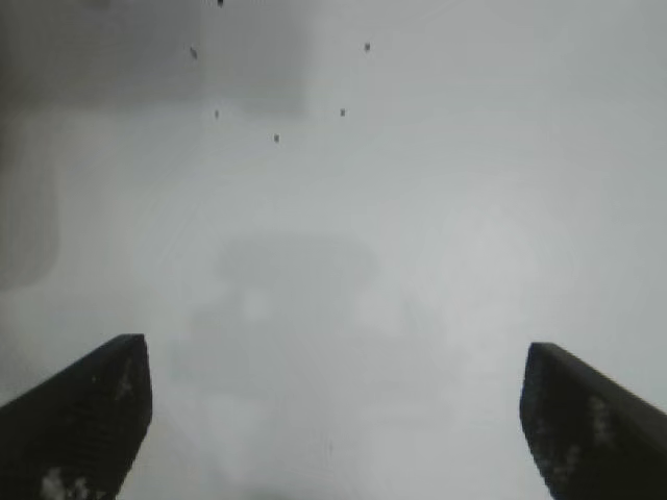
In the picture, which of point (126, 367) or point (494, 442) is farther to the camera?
point (494, 442)

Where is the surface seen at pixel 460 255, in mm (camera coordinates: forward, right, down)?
(296, 68, 13)

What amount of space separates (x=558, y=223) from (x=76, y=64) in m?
0.264

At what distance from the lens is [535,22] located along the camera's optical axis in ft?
0.883

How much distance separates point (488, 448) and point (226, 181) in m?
0.219

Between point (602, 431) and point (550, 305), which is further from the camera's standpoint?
point (550, 305)

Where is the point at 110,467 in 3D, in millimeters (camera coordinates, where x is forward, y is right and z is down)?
(105, -43, 45)

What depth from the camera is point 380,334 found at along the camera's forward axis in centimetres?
30.9

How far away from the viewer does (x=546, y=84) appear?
0.273m

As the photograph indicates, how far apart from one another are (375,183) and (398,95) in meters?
0.046

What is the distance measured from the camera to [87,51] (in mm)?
280

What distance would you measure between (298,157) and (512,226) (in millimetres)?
120

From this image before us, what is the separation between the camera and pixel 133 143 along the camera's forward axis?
0.940 feet

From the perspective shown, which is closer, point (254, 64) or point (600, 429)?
point (600, 429)

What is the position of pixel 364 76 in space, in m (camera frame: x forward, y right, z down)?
(0.276, 0.015, -0.079)

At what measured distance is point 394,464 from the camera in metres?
0.328

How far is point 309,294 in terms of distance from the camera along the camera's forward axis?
30.3 centimetres

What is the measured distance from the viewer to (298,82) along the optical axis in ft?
0.916

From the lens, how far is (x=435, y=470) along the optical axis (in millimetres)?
329

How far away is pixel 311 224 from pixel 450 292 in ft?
0.283

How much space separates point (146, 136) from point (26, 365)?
15.3cm
